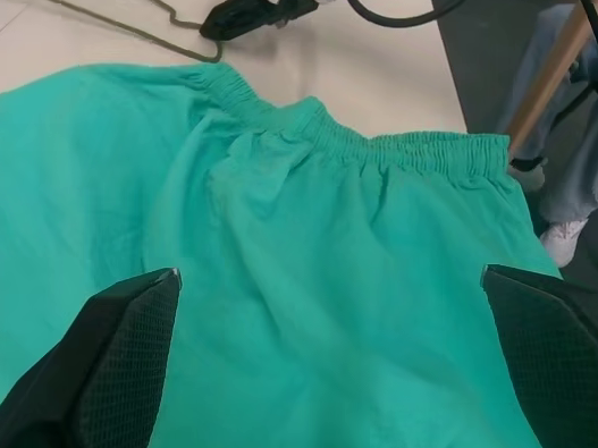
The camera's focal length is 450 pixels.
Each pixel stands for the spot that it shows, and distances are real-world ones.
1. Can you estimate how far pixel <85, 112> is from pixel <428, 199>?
Roughly 20.7 cm.
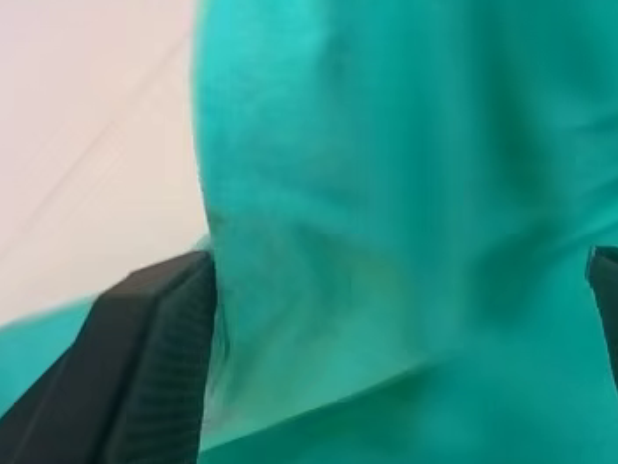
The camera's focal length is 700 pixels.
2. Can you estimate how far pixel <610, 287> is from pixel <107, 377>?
Roughly 6.7 cm.
